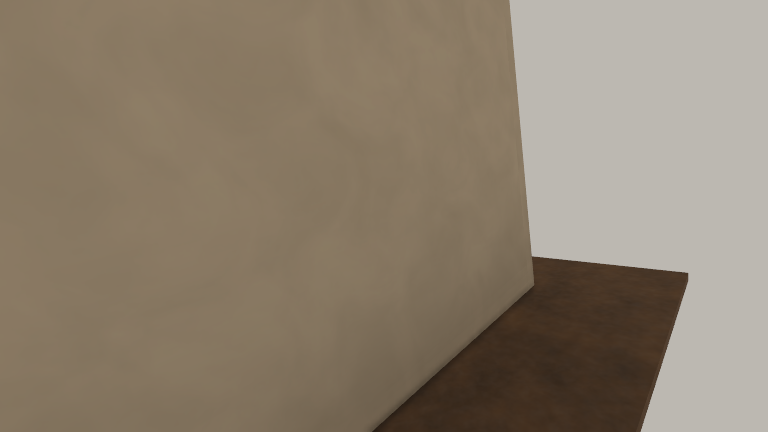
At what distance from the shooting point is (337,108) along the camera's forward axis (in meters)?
1.15

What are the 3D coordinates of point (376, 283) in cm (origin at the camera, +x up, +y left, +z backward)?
(-25.4, 2.8, -128.7)

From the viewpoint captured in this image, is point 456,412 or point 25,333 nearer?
point 25,333

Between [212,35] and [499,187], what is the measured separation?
1535 mm

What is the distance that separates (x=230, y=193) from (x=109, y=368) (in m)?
0.47

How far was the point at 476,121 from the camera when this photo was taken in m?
1.74

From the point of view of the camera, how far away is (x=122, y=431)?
2.509 ft

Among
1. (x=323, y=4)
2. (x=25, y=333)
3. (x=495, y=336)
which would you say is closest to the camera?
(x=25, y=333)

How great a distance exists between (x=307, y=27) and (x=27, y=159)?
77.1 centimetres

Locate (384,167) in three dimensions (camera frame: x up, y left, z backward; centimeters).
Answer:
(18.5, -0.2, -130.3)

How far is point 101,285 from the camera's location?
2.410 ft

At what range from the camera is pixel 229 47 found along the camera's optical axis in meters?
0.91

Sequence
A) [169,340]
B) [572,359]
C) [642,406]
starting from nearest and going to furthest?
[169,340]
[642,406]
[572,359]

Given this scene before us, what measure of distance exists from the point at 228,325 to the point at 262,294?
0.12m

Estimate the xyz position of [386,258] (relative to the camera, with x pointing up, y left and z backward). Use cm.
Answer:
(-16.4, -1.0, -132.0)

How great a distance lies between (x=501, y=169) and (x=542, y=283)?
87.7 centimetres

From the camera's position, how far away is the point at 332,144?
44.76 inches

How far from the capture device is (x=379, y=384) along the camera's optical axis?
1308 mm

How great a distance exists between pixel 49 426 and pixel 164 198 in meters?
0.50

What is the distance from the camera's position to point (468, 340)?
1.73 meters

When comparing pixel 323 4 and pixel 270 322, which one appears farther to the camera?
pixel 323 4

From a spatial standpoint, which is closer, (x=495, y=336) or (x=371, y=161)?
(x=371, y=161)

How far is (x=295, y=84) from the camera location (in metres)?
1.04
